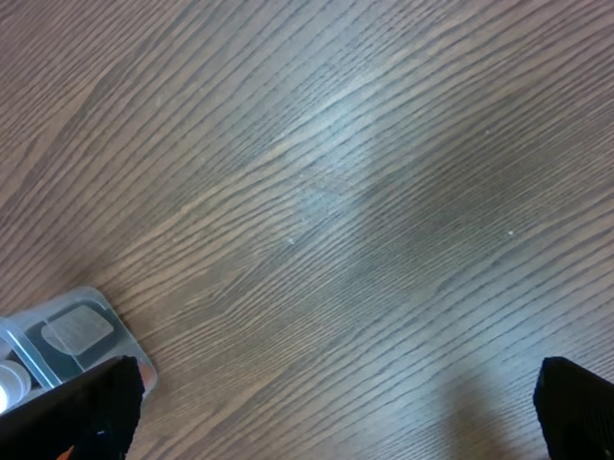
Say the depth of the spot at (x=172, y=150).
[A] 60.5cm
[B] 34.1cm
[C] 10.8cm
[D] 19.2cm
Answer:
[B]
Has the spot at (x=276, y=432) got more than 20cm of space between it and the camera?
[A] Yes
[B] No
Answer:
[A]
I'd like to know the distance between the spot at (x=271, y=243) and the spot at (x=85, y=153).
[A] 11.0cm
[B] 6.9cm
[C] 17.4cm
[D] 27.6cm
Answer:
[C]
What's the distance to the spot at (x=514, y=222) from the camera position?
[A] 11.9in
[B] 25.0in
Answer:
[A]
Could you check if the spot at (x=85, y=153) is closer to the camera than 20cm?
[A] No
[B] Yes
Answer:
[A]
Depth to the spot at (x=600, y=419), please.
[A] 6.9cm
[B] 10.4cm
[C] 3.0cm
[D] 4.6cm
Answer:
[A]
